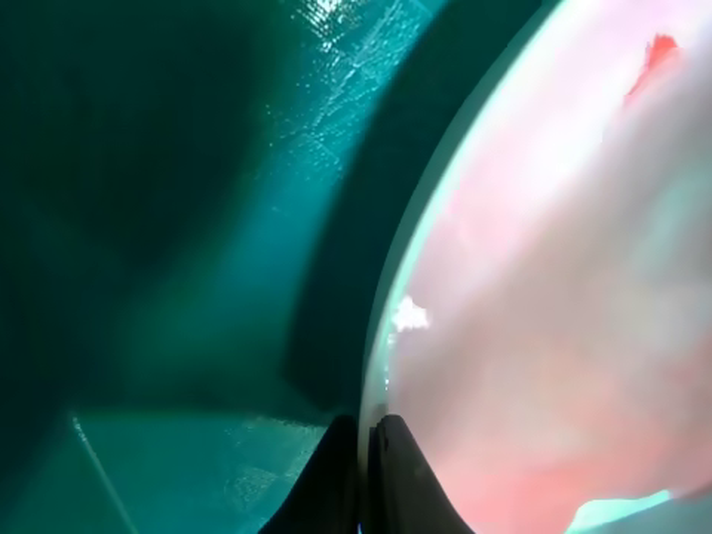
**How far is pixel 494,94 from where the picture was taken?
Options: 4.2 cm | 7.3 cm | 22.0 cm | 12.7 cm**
7.3 cm

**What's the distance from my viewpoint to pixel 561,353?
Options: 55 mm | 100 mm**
100 mm

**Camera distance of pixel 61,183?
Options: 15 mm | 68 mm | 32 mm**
68 mm

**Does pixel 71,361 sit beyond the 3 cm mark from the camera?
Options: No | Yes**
Yes

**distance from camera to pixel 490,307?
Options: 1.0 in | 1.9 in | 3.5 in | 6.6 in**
3.5 in

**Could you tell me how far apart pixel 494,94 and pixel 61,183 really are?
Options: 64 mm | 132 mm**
64 mm

